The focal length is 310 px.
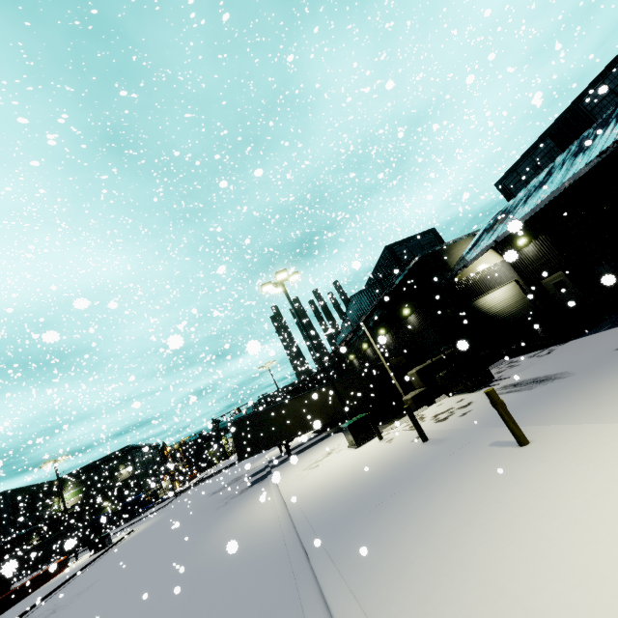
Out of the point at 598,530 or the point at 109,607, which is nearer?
the point at 598,530

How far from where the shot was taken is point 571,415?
6.66m

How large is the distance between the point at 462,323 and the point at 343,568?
663 inches

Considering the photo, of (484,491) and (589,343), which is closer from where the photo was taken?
(484,491)

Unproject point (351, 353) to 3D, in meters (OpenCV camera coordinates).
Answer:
(5.23, 5.46, 37.59)

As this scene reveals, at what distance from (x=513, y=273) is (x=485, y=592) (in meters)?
22.3

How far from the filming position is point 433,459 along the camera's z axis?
25.8ft

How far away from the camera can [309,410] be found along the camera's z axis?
77.5ft

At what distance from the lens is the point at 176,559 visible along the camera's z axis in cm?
1258

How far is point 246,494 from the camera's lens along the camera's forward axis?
62.1 ft

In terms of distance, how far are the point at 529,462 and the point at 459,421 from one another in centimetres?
540

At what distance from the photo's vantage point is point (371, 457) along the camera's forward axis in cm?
1123

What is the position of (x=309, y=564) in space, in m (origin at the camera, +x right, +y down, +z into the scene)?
(0.01, 5.24, 6.34)

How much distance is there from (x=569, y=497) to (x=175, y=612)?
29.9 ft

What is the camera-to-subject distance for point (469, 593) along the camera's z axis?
11.1 feet

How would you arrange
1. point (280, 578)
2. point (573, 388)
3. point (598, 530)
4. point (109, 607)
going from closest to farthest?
point (598, 530) < point (280, 578) < point (573, 388) < point (109, 607)

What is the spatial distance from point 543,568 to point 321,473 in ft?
34.9

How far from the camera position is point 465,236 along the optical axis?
71.1 ft

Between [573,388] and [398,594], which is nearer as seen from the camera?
[398,594]

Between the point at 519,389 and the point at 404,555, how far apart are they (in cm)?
822

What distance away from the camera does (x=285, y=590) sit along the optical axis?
5.98 meters

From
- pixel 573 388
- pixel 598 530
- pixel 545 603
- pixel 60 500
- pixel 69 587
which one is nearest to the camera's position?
pixel 545 603

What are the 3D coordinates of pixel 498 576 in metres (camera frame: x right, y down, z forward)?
(2.09, 2.95, 3.40)
